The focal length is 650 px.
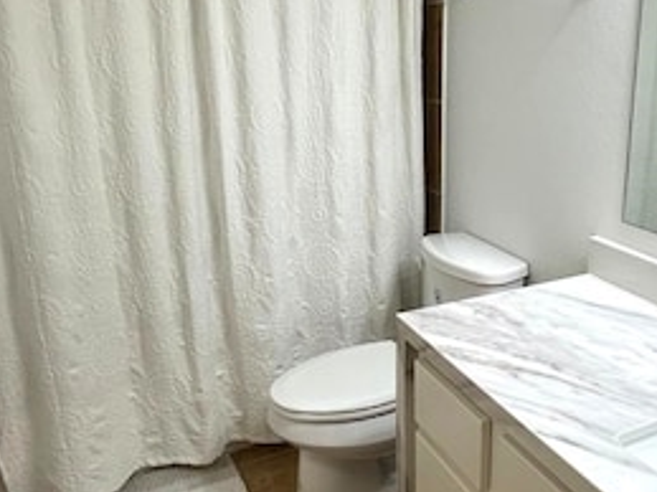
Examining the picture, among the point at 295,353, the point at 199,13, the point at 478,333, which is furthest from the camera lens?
the point at 295,353

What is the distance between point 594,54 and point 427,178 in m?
0.92

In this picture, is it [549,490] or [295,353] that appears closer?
[549,490]

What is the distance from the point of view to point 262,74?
6.27 ft

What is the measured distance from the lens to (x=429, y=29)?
6.84 ft

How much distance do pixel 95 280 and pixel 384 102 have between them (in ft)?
3.26

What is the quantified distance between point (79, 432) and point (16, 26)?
1.12 m

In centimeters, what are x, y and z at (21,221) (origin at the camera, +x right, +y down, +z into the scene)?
(-77, -7, 184)

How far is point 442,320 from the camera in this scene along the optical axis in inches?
50.4

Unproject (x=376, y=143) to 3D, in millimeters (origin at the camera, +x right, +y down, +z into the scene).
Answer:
(173, -339, 2089)

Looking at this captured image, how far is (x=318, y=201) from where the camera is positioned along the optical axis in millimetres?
2101

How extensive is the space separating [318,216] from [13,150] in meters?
0.84

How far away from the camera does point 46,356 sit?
196 cm

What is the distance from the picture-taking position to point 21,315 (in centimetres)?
193

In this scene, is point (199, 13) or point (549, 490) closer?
point (549, 490)

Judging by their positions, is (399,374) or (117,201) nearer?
(399,374)

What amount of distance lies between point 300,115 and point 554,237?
850mm

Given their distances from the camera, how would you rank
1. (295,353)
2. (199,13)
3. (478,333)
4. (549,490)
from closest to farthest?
1. (549,490)
2. (478,333)
3. (199,13)
4. (295,353)

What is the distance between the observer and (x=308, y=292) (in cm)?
219

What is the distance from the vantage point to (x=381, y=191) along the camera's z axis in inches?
84.2

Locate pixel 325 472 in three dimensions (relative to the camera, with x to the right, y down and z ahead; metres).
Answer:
(0.01, 0.62, 1.86)

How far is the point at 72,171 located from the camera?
184 centimetres

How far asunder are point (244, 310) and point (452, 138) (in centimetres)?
87
